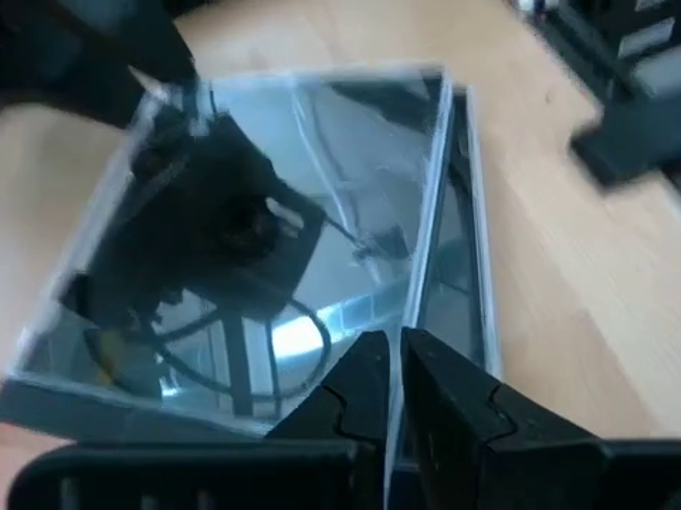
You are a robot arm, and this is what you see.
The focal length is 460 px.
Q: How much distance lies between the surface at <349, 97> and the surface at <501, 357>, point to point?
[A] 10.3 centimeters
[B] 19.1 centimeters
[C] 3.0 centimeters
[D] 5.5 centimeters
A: A
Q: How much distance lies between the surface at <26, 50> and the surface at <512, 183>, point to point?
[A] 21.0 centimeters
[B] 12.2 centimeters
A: A
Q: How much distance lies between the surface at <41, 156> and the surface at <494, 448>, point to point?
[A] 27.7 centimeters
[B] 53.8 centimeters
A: A
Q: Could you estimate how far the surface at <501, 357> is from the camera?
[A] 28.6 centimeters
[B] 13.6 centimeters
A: B
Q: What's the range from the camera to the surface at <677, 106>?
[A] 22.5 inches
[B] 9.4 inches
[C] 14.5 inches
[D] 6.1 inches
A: D
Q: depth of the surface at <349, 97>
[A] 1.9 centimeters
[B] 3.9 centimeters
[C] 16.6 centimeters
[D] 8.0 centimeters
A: C
